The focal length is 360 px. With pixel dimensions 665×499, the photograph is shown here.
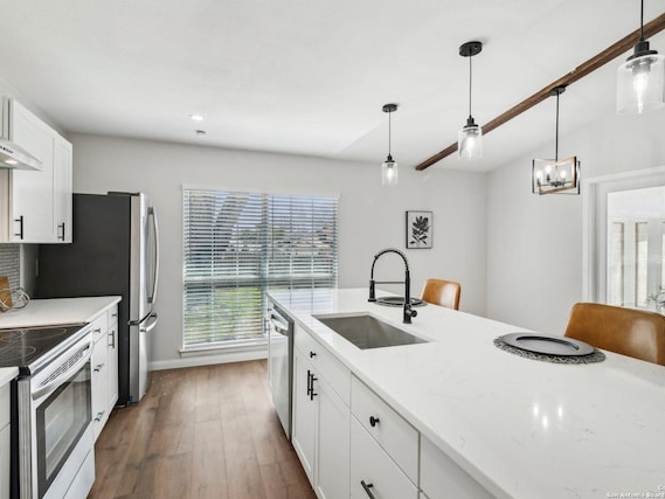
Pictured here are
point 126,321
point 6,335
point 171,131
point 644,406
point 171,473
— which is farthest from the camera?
point 171,131

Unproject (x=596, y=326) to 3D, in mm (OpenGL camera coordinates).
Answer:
(1232, -360, -1674)

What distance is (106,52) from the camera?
6.90 feet

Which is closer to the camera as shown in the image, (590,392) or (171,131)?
(590,392)

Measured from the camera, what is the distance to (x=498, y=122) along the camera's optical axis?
11.9ft

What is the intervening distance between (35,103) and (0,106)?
116 centimetres

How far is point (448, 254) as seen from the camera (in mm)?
5122

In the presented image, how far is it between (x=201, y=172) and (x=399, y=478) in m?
3.68

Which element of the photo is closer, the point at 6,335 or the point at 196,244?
the point at 6,335

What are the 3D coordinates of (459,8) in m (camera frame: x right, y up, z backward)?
(0.65, 1.23, -1.84)

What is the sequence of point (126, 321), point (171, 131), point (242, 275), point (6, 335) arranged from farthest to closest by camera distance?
point (242, 275), point (171, 131), point (126, 321), point (6, 335)

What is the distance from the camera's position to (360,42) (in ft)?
6.77

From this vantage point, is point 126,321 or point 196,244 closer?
point 126,321

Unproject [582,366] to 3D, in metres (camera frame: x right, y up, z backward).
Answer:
(0.89, -0.42, -1.28)

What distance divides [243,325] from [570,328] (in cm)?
328

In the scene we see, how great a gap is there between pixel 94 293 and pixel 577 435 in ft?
10.5

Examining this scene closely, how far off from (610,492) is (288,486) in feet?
5.89

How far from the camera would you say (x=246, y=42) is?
205 cm

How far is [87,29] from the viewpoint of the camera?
1.89 meters

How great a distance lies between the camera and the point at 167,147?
12.6 feet

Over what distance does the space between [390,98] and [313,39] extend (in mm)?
980

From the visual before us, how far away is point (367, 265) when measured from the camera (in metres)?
4.66

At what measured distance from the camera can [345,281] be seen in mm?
4566
